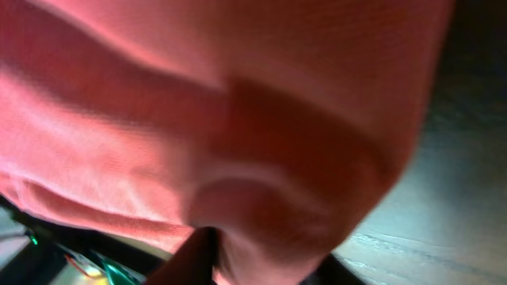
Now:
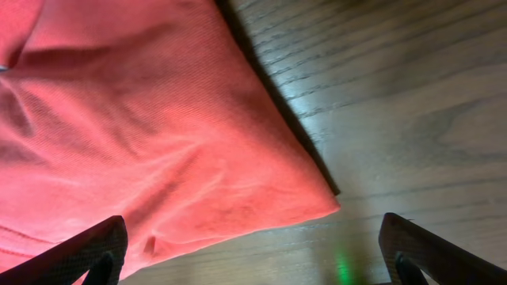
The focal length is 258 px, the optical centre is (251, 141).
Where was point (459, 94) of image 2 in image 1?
out of view
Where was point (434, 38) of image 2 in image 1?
out of view
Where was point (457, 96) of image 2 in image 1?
out of view
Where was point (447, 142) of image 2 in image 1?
out of view
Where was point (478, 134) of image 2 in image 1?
out of view
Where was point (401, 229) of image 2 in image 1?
on the gripper
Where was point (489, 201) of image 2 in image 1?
out of view
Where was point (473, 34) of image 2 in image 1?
out of view
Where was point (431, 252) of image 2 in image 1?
on the gripper
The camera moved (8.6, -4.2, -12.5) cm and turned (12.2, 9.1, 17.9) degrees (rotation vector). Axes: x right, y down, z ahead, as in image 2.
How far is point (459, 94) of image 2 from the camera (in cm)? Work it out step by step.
Match in image 1: out of view, so can't triangulate
Estimated depth ≈ 11.6 cm
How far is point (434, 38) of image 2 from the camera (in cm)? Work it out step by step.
Match in image 1: out of view, so can't triangulate
Estimated depth ≈ 10.4 cm
